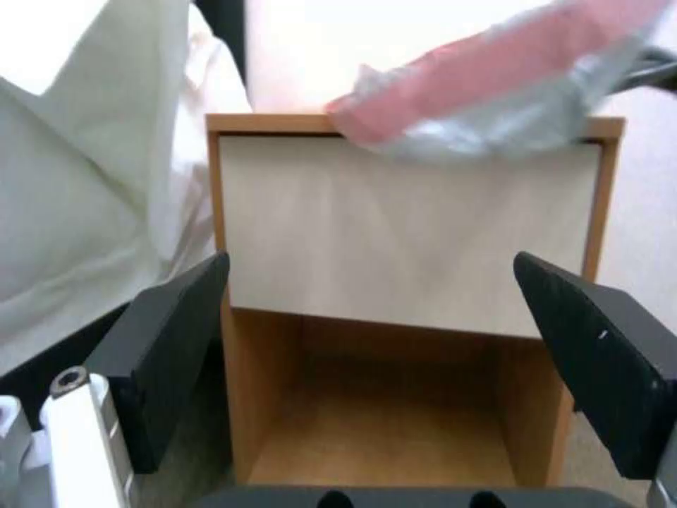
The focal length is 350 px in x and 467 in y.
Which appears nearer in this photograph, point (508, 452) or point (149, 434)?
point (149, 434)

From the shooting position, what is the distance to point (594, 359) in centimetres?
8.3

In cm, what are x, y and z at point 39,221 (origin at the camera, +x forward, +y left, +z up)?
(19.4, 17.1, 1.4)

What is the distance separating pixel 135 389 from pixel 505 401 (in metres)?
0.57

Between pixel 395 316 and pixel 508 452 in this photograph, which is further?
pixel 508 452

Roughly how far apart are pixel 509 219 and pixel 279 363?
40.0 cm

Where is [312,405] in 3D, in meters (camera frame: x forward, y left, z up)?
(0.605, 0.047, -0.200)

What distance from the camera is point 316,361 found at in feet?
2.33

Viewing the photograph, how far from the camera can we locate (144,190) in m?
0.23

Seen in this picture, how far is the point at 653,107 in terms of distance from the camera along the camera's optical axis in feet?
1.81

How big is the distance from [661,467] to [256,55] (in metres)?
0.69

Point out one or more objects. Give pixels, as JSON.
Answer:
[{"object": "bag", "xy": [493, 92]}]

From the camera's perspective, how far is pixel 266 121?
0.33 m

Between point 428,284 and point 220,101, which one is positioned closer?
point 428,284

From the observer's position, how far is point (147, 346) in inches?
3.06

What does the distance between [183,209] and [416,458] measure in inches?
16.46

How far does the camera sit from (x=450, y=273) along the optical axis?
34.2 centimetres

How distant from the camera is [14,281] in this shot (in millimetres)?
189
